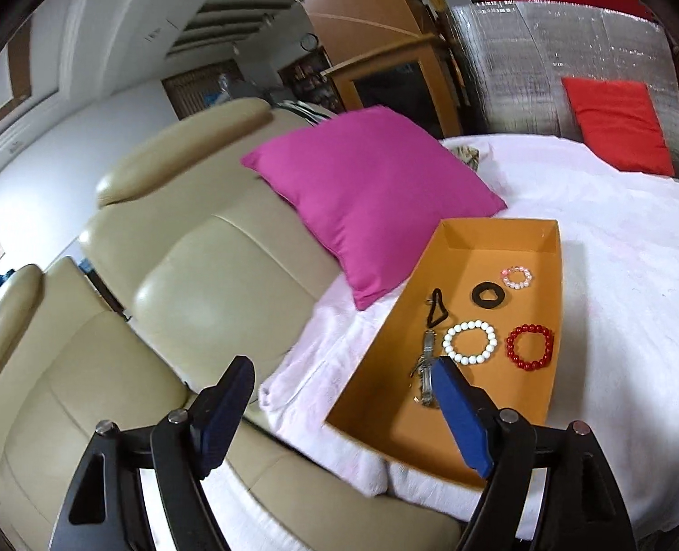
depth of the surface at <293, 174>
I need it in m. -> Depth: 0.446 m.
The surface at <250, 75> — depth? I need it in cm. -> Depth: 414.4 cm.
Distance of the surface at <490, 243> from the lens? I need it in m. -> Somewhere near 0.405 m.
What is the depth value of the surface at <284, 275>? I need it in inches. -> Its depth is about 18.0 in.
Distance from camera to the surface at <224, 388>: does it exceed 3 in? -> yep
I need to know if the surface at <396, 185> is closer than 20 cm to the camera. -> nope
